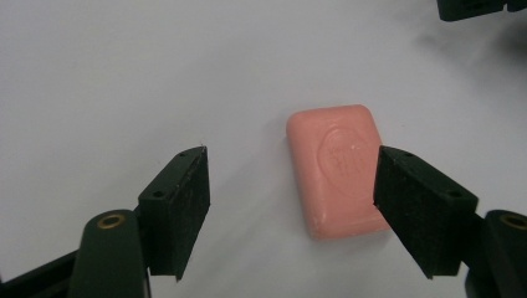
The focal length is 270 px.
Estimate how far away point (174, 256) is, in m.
0.071
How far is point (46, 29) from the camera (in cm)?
22.3
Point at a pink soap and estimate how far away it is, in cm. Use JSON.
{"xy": [333, 138], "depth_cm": 15.9}
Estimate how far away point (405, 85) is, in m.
0.208
